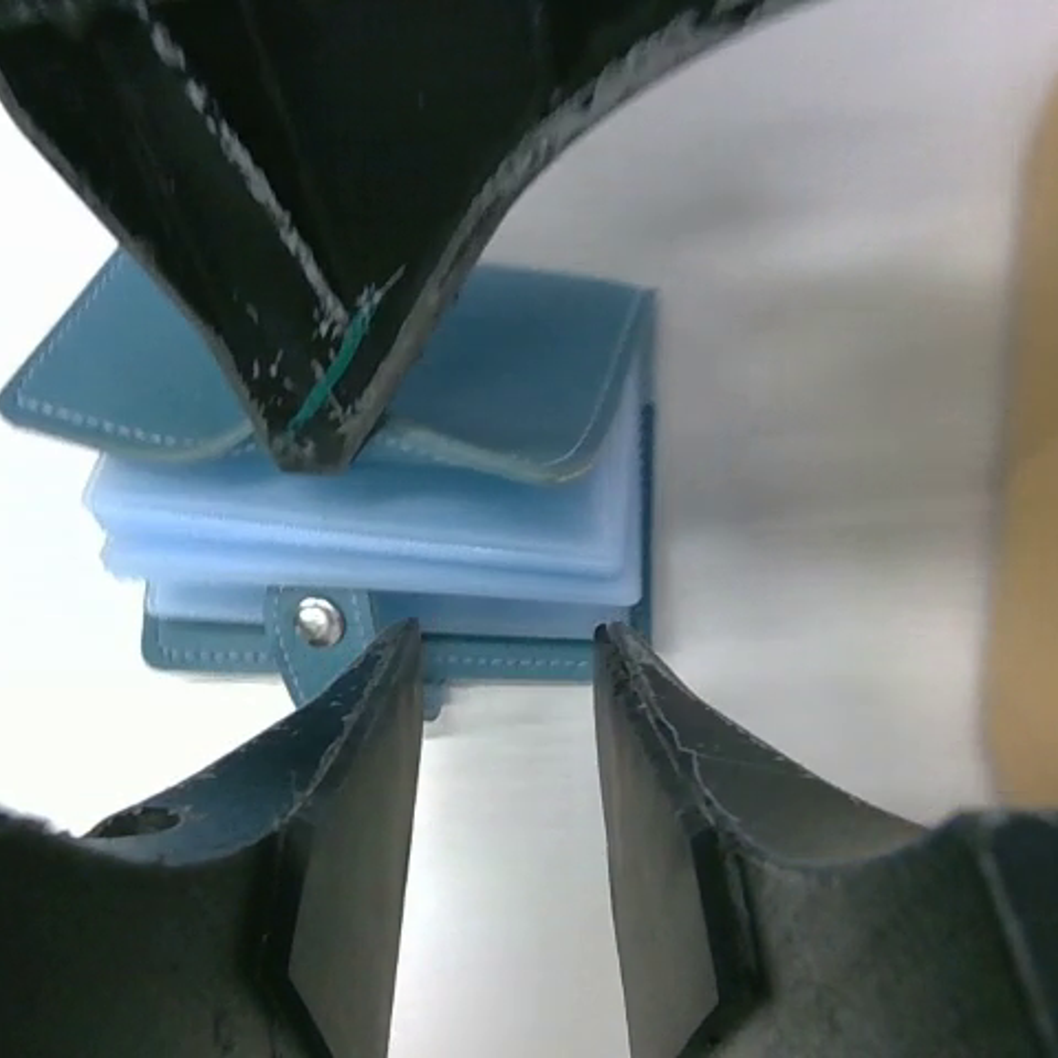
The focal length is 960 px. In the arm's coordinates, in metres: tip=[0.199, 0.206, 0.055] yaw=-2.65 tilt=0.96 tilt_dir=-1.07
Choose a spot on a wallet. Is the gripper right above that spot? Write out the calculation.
Wallet: pixel (477, 530)
Going straight down, the gripper lands at: (509, 632)
Gap right in the image ≈ -0.005 m
Gap up in the image ≈ 0.018 m
Image right, in the arm's axes = (cos(yaw), sin(yaw)) = (cos(-2.65), sin(-2.65)) = (-0.882, -0.472)
Image up, in the arm's axes = (-sin(yaw), cos(yaw)) = (0.472, -0.882)
Move = gap right × image right + gap up × image up = -0.005 × (-0.882, -0.472) + 0.018 × (0.472, -0.882) = (0.013, -0.014) m
Goal = tip + move = (0.199, 0.206) + (0.013, -0.014) = (0.212, 0.192) m
Length of the move = √(0.013² + (-0.014)²) = 0.019 m
Lined up (within 0.02 m)? 0.019 < 0.02, so yes
